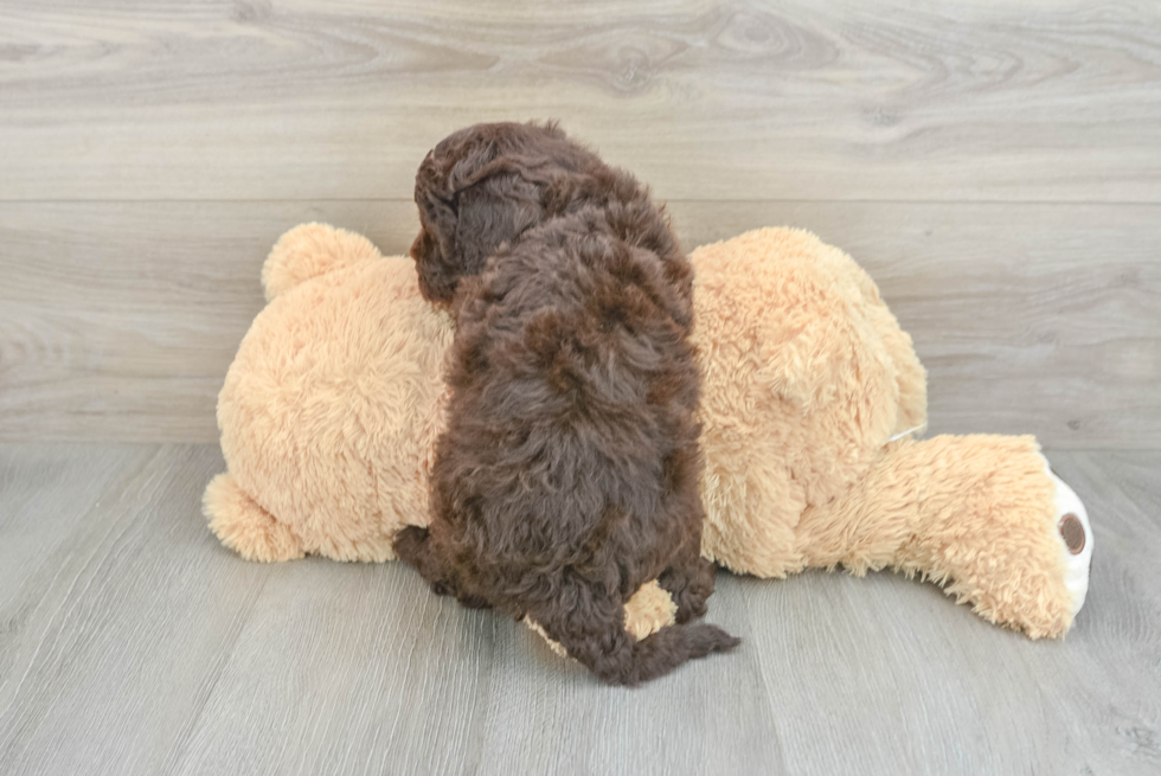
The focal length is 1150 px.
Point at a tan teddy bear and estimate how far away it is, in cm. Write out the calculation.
Pixel: (756, 414)
Edge pixels: (229, 378), (1076, 496)
Span in pixels = √((1076 − 229)² + (496 − 378)²) = 855 px
Physical span ≈ 63.0 cm
Depth = focal length × physical span / span in pixels = 1150 × 63.0 / 855 = 84.7 cm
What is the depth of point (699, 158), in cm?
93.8
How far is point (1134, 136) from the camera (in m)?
0.93
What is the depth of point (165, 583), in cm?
88.6
